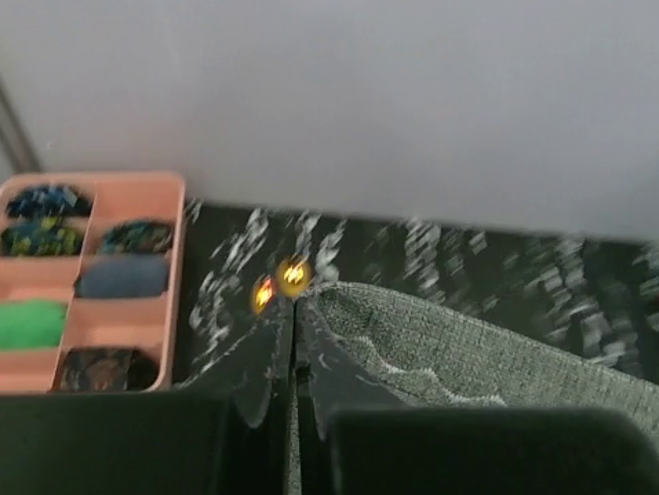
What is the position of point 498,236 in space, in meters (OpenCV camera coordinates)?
(0.243, -0.016, 0.785)

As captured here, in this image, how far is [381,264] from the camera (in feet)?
2.429

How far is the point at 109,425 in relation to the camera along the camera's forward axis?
0.036 meters

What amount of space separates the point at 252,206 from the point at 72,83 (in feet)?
0.942

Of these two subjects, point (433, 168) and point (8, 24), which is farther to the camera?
point (433, 168)

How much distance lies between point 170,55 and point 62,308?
0.999 feet

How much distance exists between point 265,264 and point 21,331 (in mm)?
302

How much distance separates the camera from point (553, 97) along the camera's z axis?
607 mm

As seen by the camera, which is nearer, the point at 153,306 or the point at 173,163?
the point at 153,306

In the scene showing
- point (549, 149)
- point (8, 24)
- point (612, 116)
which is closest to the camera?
point (8, 24)

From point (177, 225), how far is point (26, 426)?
645 mm

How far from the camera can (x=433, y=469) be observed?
40 millimetres

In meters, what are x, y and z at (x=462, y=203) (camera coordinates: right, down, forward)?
(0.186, -0.062, 0.762)

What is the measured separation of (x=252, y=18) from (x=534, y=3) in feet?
0.903

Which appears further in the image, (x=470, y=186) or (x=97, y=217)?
(x=470, y=186)

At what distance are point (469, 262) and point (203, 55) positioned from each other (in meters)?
0.440

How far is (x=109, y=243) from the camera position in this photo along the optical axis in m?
0.650

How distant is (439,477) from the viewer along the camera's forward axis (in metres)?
0.039

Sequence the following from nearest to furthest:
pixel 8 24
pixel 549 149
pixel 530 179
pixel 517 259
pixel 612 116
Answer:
1. pixel 8 24
2. pixel 612 116
3. pixel 549 149
4. pixel 530 179
5. pixel 517 259

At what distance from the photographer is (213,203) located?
0.781 metres

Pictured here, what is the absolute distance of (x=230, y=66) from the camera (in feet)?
1.935

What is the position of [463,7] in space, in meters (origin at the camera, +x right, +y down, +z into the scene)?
(0.131, -0.234, 0.524)

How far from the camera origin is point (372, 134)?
2.176 feet
